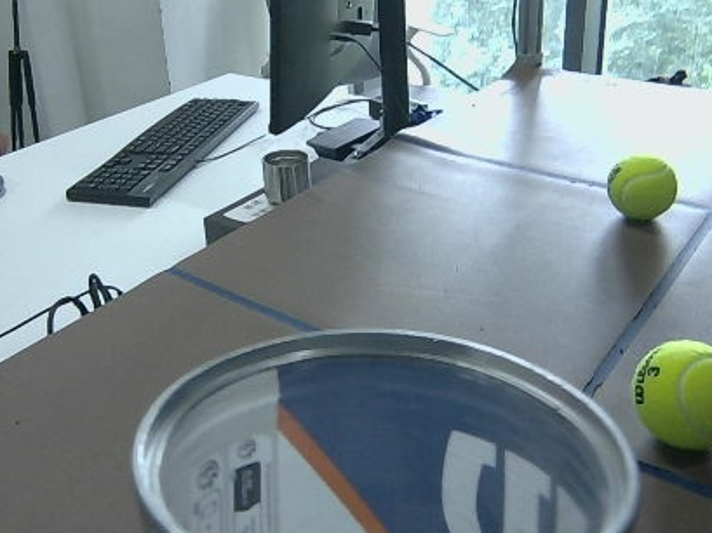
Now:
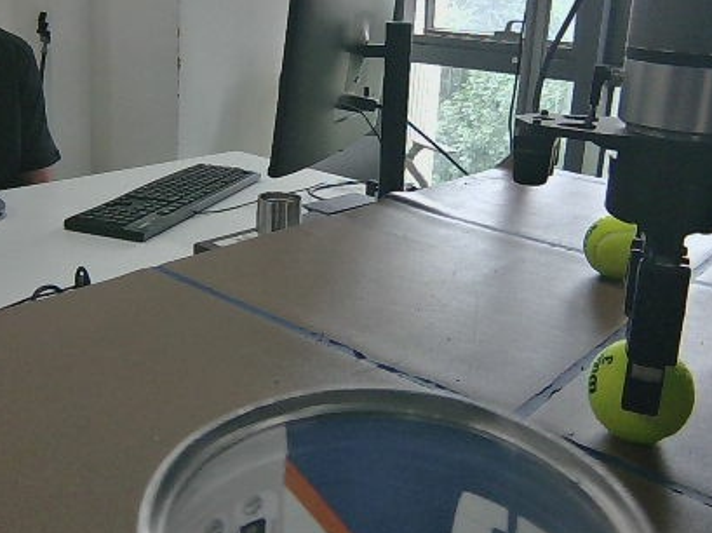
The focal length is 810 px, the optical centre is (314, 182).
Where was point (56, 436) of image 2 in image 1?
[99, 520]
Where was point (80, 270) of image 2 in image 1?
[93, 277]
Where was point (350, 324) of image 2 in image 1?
[378, 323]
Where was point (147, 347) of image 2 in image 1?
[175, 383]
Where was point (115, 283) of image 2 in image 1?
[132, 297]
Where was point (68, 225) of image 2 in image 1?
[71, 196]
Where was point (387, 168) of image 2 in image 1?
[391, 99]
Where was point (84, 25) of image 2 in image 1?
out of view
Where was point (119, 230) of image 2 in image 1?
[123, 197]
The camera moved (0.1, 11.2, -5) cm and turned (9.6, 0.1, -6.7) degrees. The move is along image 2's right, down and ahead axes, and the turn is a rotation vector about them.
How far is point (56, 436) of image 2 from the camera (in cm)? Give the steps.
Match in image 1: (99, 520)
Lens distortion: small
With the camera's turn undone = (99, 520) rotated by (-9.6, -0.1, 6.7) degrees = (29, 662)
Shift in y = 662 - 436 = 226 px
Pixels from centre = 662 - 182 = 480 px
Depth = (focal length · move down - pixels from centre · move ahead) / shift = (810 · 11.2 - 480 · (-5)) / 226 = (9072 - (-2400)) / 226 = 11472 / 226 = 50.8 cm
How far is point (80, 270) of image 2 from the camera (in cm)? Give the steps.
Match in image 1: (93, 277)
Lens distortion: small
With the camera's turn undone = (93, 277) rotated by (-9.6, -0.1, 6.7) degrees = (66, 391)
Shift in y = 391 - 270 = 121 px
Pixels from centre = 391 - 182 = 209 px
Depth = (focal length · move down - pixels from centre · move ahead) / shift = (810 · 11.2 - 209 · (-5)) / 121 = (9072 - (-1045)) / 121 = 10117 / 121 = 83.6 cm
